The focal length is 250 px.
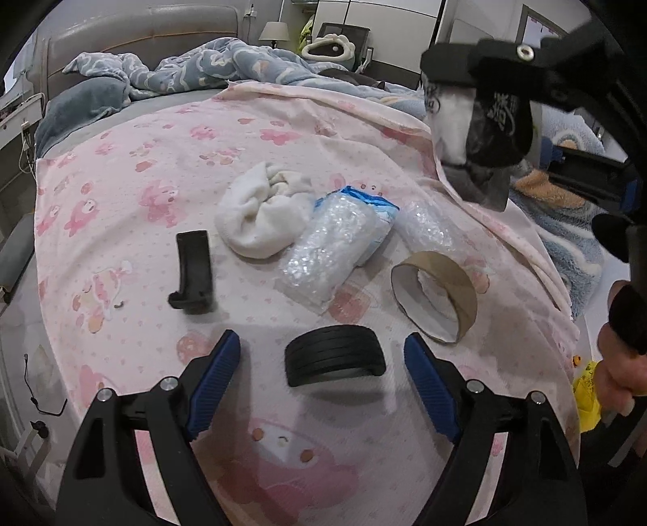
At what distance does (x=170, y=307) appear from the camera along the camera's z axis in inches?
4.84

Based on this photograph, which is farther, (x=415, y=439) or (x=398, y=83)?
(x=398, y=83)

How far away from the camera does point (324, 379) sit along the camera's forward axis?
4.38 inches

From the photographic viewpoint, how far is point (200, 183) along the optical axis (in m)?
0.209

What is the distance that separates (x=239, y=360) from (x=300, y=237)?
73 mm

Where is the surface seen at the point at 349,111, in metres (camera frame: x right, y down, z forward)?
(0.040, -0.223, 0.303)

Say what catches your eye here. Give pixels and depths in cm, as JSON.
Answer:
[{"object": "pink sheet", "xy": [283, 134], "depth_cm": 31.0}]

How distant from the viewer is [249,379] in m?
0.106

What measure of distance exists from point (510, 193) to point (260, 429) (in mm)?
350

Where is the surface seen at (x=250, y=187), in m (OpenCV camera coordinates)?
(-0.043, -0.050, 0.143)

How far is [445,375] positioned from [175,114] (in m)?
0.573

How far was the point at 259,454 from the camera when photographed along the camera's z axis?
0.269 feet

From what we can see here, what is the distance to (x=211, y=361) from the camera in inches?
3.37

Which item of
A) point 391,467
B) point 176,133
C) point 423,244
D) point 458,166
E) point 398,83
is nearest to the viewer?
point 458,166

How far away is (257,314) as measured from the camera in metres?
0.131

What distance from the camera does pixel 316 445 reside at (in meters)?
0.089

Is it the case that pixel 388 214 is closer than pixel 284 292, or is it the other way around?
pixel 284 292

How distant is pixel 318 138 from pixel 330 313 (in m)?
0.257
